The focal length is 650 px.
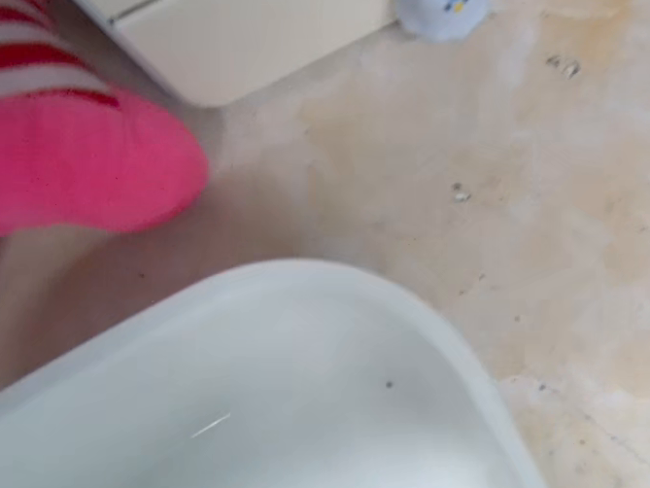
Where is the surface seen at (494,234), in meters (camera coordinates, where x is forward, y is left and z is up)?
(0.202, -0.054, 0.003)

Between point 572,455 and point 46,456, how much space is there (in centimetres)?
14.0

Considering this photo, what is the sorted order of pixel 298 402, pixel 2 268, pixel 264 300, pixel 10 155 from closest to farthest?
pixel 264 300 < pixel 10 155 < pixel 298 402 < pixel 2 268

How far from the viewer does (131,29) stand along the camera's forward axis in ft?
0.601

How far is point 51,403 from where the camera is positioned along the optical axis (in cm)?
15.7

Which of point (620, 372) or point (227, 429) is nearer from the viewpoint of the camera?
point (620, 372)

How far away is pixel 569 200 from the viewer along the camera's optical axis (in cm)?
19.8

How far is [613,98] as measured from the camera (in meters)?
0.201

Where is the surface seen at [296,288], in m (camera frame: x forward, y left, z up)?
(0.146, 0.005, -0.009)

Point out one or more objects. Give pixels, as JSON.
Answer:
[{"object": "box", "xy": [487, 396]}]

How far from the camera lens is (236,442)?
0.207 meters

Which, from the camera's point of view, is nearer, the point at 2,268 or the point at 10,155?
the point at 10,155

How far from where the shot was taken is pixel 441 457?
0.623 feet

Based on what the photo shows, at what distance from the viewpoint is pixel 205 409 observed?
0.661 feet

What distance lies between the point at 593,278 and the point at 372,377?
0.074 meters

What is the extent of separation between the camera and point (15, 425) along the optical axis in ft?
0.517

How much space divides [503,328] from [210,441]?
95 mm

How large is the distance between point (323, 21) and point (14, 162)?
0.088m
